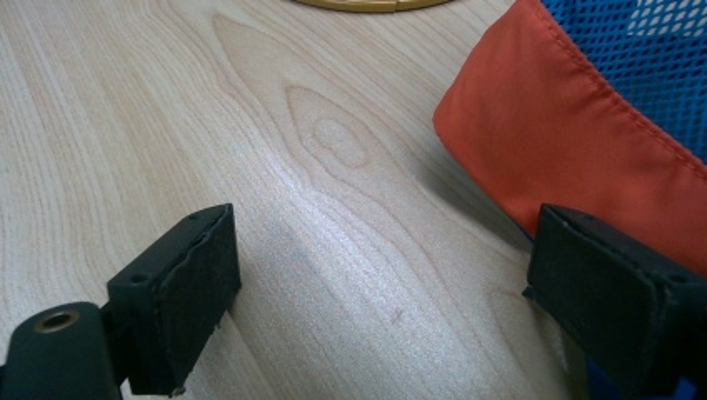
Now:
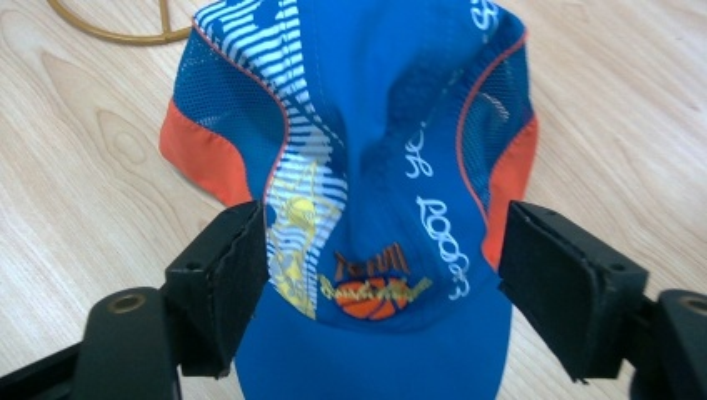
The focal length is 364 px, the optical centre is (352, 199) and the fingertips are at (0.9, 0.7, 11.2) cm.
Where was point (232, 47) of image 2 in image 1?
out of view
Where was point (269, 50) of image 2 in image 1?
out of view
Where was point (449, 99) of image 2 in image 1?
out of view
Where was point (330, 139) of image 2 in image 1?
out of view
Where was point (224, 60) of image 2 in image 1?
out of view
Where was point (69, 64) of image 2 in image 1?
[249, 28]
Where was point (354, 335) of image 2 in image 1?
out of view
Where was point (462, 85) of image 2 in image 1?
out of view
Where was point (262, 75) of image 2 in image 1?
out of view
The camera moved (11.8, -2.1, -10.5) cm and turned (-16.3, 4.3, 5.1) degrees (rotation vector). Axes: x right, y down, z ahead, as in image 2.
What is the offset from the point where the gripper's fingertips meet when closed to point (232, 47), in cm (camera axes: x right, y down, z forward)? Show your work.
In image 1: out of view, so can't triangulate
Depth ≈ 12.8 cm
Right of the camera = (x − centre x) × depth ÷ focal length = (232 − 352) × 12.8 ÷ 364 = -4.2 cm
Down from the camera = (y − centre y) × depth ÷ focal length = (47 − 199) × 12.8 ÷ 364 = -5.3 cm
Offset = (right, down, depth) − fingertips = (-4.2, -5.3, 12.8) − (0.9, 0.7, 11.2) = (-5.1, -6.0, 1.6) cm
Between the fingers? no
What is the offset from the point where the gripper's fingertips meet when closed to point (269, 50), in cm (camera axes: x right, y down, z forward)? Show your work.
In image 1: out of view, so can't triangulate
Depth ≈ 12.2 cm
Right of the camera = (x − centre x) × depth ÷ focal length = (269 − 352) × 12.2 ÷ 364 = -2.8 cm
Down from the camera = (y − centre y) × depth ÷ focal length = (50 − 199) × 12.2 ÷ 364 = -5.0 cm
Offset = (right, down, depth) − fingertips = (-2.8, -5.0, 12.2) − (0.9, 0.7, 11.2) = (-3.7, -5.7, 1.0) cm
Between the fingers? no
